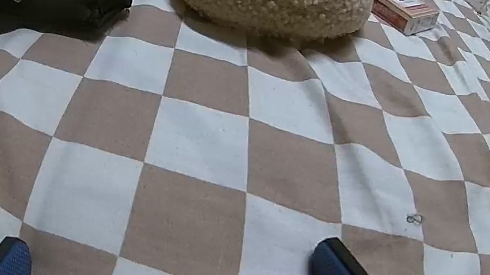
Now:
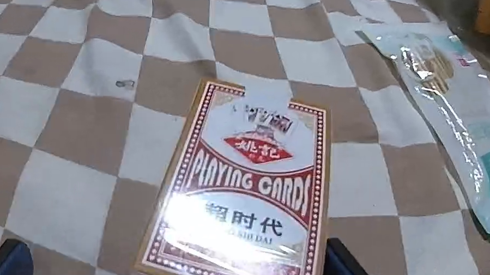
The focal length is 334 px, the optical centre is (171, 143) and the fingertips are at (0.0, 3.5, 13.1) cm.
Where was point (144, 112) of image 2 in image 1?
[435, 253]
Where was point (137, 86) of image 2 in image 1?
[421, 221]
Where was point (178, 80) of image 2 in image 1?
[441, 207]
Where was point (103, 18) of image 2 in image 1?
[339, 105]
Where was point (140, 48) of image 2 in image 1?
[396, 158]
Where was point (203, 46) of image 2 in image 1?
[451, 160]
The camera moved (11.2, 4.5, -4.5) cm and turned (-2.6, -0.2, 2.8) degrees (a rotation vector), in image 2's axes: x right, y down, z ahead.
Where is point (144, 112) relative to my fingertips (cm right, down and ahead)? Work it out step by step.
Same point in image 1: (435, 253)
Lens distortion: too large to triangulate
Estimated depth: about 13.8 cm
Right of the camera = (x - centre x) * depth / focal length = (144 - 171) * 13.8 / 334 = -1.1 cm
Down from the camera = (y - centre y) * depth / focal length = (112 - 143) * 13.8 / 334 = -1.3 cm
Offset = (right, down, depth) - fingertips = (-1.1, -1.3, 13.8) - (0.0, 3.5, 13.1) = (-1.1, -4.8, 0.7) cm
Is that point where the fingertips would close? no
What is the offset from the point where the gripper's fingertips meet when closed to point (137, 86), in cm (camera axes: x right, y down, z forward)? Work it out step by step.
Same point in image 1: (421, 221)
Lens distortion: too large to triangulate
Estimated depth: about 14.7 cm
Right of the camera = (x - centre x) * depth / focal length = (137 - 171) * 14.7 / 334 = -1.5 cm
Down from the camera = (y - centre y) * depth / focal length = (86 - 143) * 14.7 / 334 = -2.5 cm
Offset = (right, down, depth) - fingertips = (-1.5, -2.5, 14.7) - (0.0, 3.5, 13.1) = (-1.5, -6.0, 1.6) cm
Is that point where the fingertips would close? no
